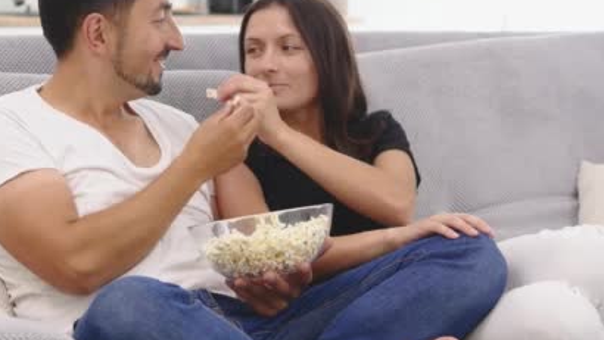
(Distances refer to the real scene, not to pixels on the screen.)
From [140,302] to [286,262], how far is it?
0.33 metres

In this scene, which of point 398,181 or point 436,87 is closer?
point 398,181

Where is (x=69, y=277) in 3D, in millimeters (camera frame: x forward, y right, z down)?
(2009, -331, 153)

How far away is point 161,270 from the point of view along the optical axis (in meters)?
2.15

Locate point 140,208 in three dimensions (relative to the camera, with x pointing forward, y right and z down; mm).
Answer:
(2042, -234, 56)

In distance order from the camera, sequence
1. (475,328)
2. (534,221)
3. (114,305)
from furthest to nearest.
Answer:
(534,221) > (475,328) > (114,305)

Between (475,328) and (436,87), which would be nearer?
(475,328)

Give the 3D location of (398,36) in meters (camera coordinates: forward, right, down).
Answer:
(3.15, 0.22, -0.30)

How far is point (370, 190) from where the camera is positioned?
2.37 meters

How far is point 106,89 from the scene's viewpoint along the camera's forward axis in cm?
226

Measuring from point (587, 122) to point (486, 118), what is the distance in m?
0.28

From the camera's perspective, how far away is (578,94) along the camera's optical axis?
312 cm

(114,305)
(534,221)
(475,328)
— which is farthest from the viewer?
(534,221)

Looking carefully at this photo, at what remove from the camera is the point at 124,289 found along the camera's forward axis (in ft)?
5.93

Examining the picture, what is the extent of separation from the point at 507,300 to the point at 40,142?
744 millimetres

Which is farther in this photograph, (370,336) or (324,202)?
(324,202)

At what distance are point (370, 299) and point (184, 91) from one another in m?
0.64

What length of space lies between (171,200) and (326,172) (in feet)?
1.21

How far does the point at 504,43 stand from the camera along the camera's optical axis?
309 centimetres

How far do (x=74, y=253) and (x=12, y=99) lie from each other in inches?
12.3

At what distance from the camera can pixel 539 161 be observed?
3.00 m

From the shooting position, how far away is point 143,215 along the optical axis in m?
2.04

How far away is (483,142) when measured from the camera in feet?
9.58
